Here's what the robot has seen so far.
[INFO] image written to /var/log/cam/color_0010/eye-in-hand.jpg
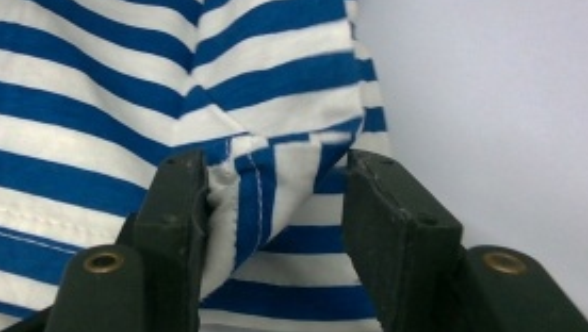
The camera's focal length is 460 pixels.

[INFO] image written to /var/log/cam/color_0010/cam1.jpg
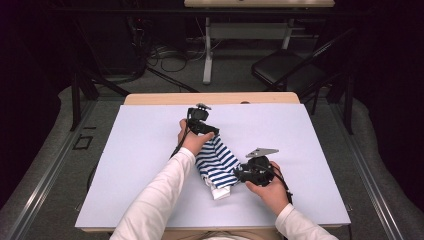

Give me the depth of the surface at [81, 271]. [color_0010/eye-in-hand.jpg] Around 6.3 centimetres.
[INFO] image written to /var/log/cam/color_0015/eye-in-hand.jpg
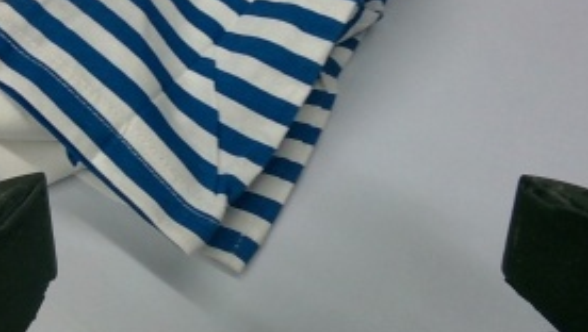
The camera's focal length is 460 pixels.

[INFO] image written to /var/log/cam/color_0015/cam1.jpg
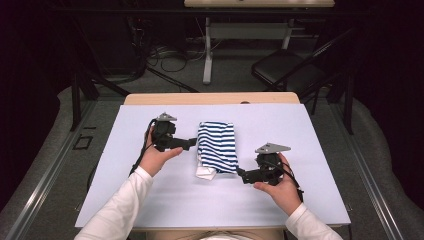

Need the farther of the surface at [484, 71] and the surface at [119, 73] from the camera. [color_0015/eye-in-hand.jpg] The surface at [484, 71] is the more distant one.
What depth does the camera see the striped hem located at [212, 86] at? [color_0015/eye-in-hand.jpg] 18.7 centimetres.
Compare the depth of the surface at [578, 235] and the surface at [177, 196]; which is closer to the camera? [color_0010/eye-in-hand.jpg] The surface at [177, 196] is closest.
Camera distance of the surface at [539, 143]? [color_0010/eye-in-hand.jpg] It's roughly 14.7 centimetres from the lens.
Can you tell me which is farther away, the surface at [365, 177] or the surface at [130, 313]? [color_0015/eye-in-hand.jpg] The surface at [365, 177], it's more distant.
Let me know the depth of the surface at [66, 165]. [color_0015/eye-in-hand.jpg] Close to 17.8 centimetres.
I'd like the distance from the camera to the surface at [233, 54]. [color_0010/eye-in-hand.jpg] It's about 15.1 centimetres away.
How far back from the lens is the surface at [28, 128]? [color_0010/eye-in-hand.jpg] I'd estimate 13.4 centimetres.
